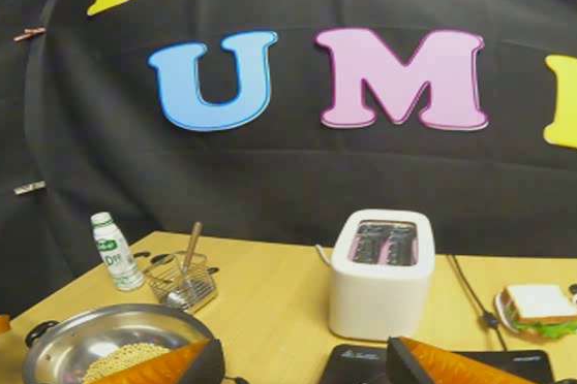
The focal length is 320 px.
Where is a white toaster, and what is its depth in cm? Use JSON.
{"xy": [383, 257], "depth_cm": 37.7}
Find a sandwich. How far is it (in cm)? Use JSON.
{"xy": [539, 312], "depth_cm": 33.4}
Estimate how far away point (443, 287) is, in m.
0.50
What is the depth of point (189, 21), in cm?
55.8
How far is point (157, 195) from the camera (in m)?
0.82
